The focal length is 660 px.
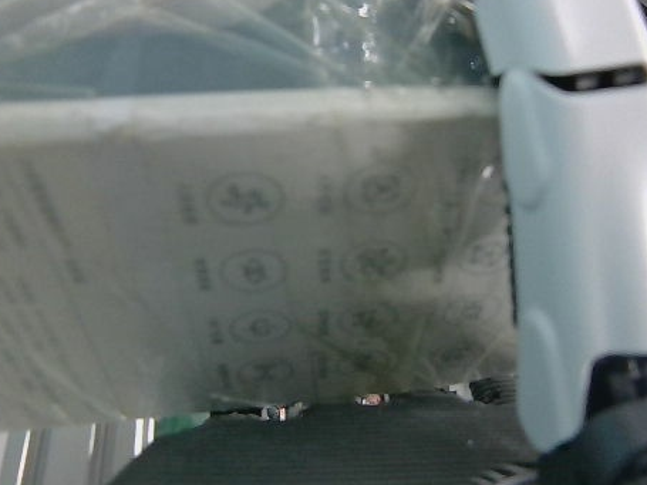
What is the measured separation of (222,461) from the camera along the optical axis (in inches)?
4.77

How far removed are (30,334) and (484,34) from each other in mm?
99

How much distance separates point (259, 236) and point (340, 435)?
45mm

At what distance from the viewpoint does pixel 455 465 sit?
0.387 feet

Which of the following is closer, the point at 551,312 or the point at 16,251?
the point at 551,312

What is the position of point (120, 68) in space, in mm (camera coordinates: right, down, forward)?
(-29, -25, 96)

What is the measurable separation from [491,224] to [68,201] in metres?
0.07

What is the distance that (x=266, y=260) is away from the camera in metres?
0.12

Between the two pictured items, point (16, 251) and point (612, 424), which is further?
point (16, 251)

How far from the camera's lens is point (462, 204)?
0.11 m

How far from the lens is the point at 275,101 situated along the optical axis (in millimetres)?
91

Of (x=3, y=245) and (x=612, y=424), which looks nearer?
(x=612, y=424)

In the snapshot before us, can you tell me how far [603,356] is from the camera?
0.08m

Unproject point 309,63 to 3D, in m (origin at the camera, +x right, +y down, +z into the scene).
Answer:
(-0.002, -0.027, 0.098)

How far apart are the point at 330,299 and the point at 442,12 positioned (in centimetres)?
5.6

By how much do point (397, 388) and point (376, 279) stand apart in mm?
47

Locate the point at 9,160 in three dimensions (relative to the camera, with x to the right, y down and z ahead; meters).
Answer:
(-0.043, -0.011, 0.091)

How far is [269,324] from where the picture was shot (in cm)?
13.3

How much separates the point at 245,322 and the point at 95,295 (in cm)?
2.8

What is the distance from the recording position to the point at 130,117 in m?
0.09

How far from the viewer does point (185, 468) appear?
120 millimetres
